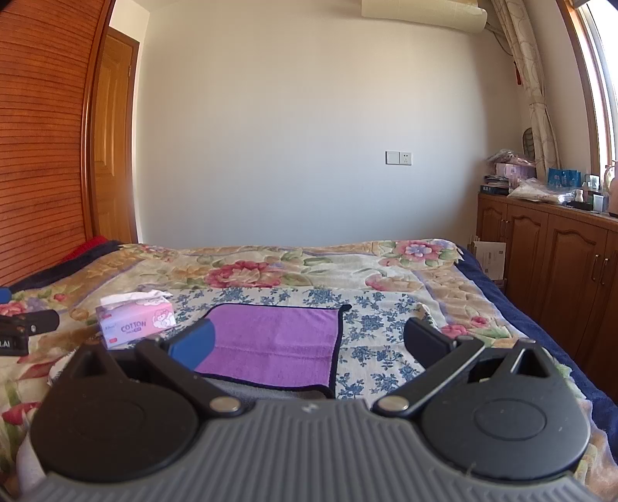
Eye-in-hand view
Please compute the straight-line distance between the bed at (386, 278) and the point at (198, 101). 5.7ft
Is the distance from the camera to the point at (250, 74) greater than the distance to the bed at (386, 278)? Yes
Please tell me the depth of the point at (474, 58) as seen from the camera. 4.7ft
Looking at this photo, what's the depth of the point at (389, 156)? 5.6ft
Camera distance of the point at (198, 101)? 5.5ft
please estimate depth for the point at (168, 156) 5.9ft
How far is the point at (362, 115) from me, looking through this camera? 5.4ft
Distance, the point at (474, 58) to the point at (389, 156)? 3.5ft
